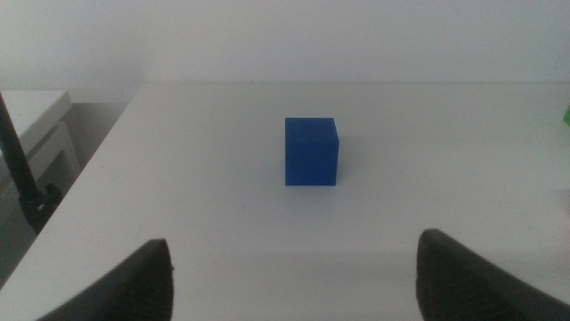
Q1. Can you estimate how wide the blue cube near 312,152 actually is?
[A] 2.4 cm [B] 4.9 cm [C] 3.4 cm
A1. [B]

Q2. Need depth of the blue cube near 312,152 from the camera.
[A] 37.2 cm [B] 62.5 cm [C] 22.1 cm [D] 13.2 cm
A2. [A]

